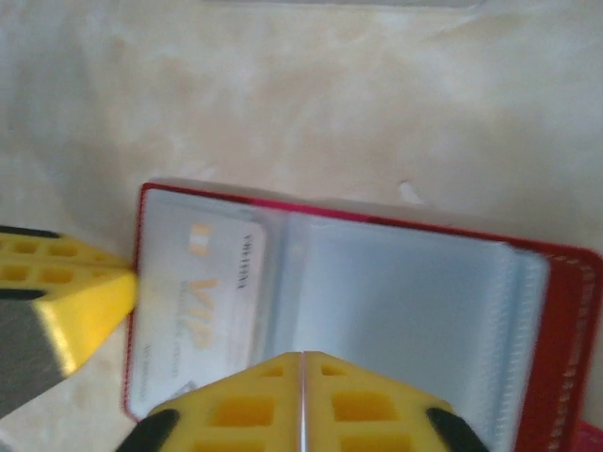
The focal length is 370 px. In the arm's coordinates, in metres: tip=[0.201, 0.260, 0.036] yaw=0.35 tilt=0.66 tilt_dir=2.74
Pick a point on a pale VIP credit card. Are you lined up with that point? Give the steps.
Pale VIP credit card: at (200, 258)
Spot straight below the gripper: (346, 339)
Error right in the image ≈ -0.053 m
Error up in the image ≈ 0.024 m
Image right, in the arm's axes = (cos(yaw), sin(yaw)) = (cos(0.35), sin(0.35)) = (0.939, 0.343)
Image up, in the arm's axes = (-sin(yaw), cos(yaw)) = (-0.343, 0.939)
Move = error right × image right + error up × image up = -0.053 × (0.939, 0.343) + 0.024 × (-0.343, 0.939) = (-0.058, 0.004) m
Goal = tip + move = (0.201, 0.260) + (-0.058, 0.004) = (0.143, 0.264) m
Length of the move = √((-0.058)² + 0.004²) = 0.058 m
Lined up (within 0.02 m)? 0.058 ≥ 0.02, so no
